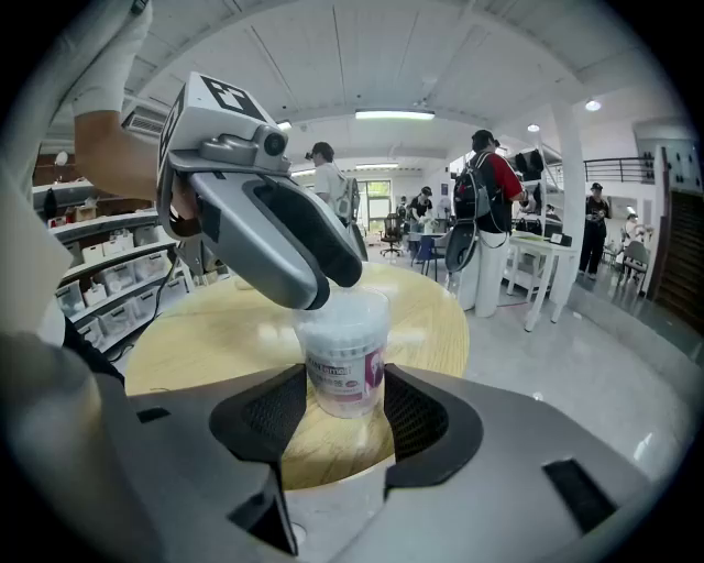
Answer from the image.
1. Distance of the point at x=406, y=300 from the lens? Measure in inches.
Roughly 10.5in.
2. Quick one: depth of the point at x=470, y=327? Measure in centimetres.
Maybe 126.8cm.
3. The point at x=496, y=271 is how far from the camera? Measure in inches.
The point at x=496, y=271 sits about 44.5in away.
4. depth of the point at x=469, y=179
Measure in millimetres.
Maybe 999mm.
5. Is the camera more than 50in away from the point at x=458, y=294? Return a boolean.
true
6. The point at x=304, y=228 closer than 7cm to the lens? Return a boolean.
false
